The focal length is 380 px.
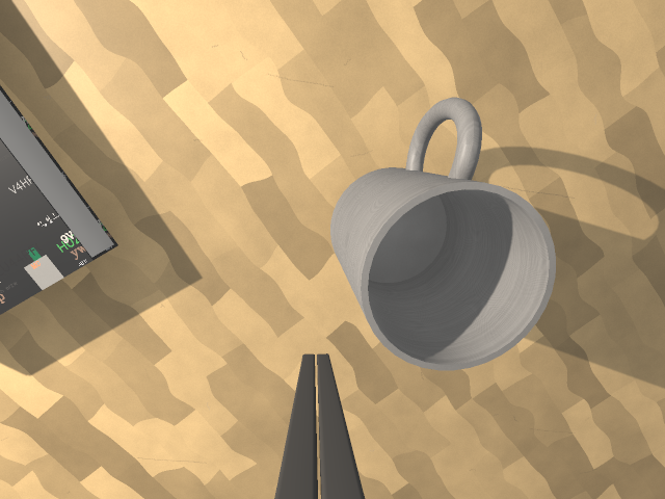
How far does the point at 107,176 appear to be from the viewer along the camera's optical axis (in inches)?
9.24

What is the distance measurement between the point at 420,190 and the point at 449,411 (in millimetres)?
227

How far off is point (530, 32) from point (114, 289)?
0.32 meters

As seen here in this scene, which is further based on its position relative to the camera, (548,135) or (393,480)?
(393,480)

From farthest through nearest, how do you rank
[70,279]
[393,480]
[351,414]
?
[393,480]
[351,414]
[70,279]

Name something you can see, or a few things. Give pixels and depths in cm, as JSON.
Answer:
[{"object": "mug", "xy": [444, 254], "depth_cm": 26.3}]

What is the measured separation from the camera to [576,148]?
0.27 metres

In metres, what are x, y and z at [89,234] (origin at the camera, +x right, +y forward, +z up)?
(-0.149, 0.225, 0.009)

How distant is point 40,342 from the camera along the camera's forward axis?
257 millimetres

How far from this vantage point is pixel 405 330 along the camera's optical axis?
19.9 cm

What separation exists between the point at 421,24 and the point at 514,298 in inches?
6.72

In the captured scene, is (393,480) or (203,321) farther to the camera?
(393,480)

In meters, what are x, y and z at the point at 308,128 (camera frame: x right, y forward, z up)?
(-0.016, 0.243, 0.077)

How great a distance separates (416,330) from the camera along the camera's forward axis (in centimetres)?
20.2

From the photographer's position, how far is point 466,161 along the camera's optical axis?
0.16 metres

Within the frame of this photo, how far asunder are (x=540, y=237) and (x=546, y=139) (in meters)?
0.13

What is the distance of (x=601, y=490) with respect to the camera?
0.35m

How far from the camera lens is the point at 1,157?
0.19 m
